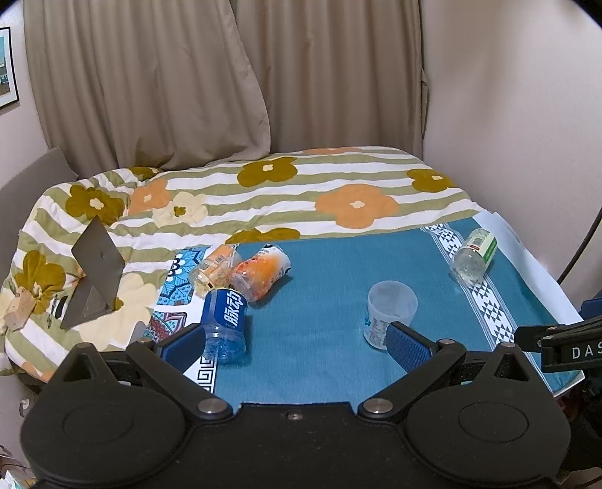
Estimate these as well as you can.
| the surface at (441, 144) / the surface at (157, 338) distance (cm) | 144.5 |
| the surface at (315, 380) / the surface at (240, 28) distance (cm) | 141.3 |
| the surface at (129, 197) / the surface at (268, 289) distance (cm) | 114.0 |
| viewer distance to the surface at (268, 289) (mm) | 419 |
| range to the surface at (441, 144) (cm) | 120.1 |
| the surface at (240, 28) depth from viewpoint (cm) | 95.3 |
